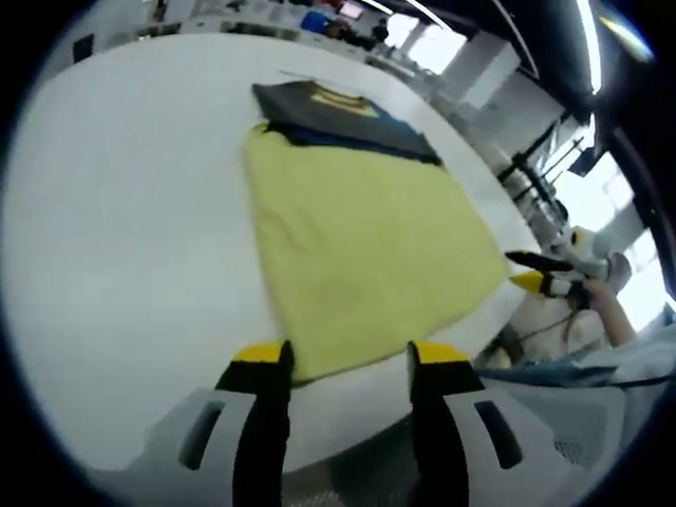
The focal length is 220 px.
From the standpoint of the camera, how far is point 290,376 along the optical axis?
0.091 meters

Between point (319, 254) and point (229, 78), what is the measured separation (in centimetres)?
36.1

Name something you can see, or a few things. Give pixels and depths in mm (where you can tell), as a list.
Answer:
- round white table [128,211]
- yellow template sheet [364,227]: 198 mm
- folded dark navy garment [338,114]: 310 mm

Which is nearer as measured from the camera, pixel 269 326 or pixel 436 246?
pixel 269 326

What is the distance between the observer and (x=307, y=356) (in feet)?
0.394

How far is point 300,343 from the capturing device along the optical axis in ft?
0.403

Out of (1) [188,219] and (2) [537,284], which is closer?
(1) [188,219]

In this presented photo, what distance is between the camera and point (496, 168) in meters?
1.795

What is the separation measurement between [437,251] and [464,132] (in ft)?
11.662

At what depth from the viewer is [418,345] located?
0.095m

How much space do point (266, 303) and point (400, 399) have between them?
0.113 m

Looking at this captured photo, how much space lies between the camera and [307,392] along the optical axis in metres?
0.109

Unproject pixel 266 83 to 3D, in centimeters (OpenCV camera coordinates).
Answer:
(-13.9, -28.5, 29.4)

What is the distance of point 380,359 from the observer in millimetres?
139

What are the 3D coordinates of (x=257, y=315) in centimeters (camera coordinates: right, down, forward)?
(-5.3, 4.0, 12.2)

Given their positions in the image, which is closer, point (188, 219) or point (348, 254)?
point (188, 219)

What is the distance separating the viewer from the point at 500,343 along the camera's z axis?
2.687 ft

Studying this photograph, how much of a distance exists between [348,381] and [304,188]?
0.158m
